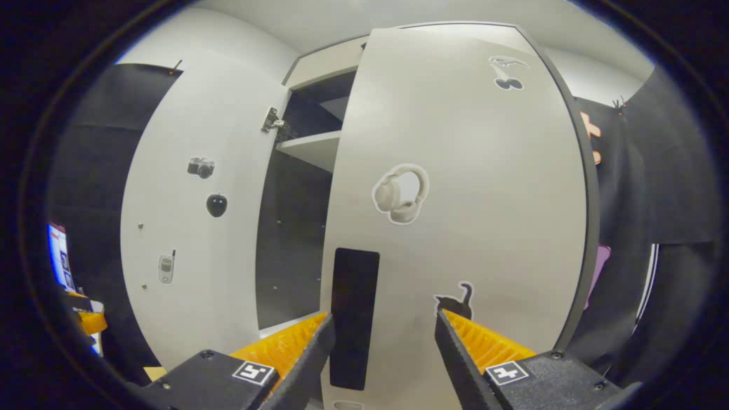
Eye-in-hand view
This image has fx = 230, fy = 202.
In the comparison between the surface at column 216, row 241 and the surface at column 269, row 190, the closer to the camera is the surface at column 216, row 241.
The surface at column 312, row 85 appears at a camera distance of 44 cm.
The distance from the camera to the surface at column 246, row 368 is 6 cm.
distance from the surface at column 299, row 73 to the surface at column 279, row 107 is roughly 11 cm
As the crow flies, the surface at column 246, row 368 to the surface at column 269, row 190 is 43 cm.
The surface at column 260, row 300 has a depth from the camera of 40 cm.
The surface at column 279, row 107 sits 44 cm from the camera.
